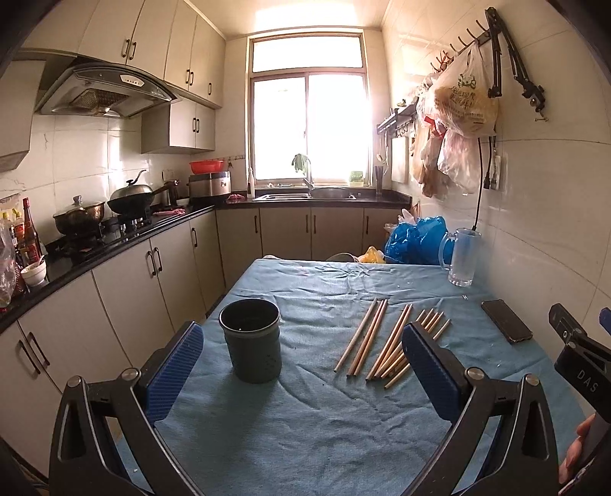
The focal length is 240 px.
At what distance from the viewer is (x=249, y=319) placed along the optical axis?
1.083 feet

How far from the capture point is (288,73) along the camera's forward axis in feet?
5.916

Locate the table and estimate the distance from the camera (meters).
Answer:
(306,420), 0.239 meters

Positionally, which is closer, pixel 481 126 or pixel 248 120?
pixel 481 126

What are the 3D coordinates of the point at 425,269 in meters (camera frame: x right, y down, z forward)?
(0.382, 0.043, 0.666)

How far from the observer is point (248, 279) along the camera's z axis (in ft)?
2.013

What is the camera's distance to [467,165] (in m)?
0.673

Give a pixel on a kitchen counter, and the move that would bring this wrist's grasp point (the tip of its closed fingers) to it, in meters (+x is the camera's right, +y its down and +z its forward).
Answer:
(115, 244), offset (-0.806, -0.080, 0.636)

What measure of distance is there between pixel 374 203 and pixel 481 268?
37.78 inches

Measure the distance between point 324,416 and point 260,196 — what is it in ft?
6.330

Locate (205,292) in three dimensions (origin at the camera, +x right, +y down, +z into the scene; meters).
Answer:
(-0.703, 0.268, 1.564)

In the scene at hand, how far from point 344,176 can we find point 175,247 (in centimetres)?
159.5

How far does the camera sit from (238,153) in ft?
6.661

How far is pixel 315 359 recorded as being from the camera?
0.345 m

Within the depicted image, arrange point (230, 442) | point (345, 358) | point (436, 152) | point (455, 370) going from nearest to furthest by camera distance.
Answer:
point (455, 370) < point (230, 442) < point (345, 358) < point (436, 152)

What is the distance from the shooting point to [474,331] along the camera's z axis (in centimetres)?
36.9

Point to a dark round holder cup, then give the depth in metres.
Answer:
(251, 340), 0.267 metres

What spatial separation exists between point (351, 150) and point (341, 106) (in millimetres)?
461

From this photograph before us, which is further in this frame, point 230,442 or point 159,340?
point 159,340

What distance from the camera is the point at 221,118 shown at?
6.281 ft
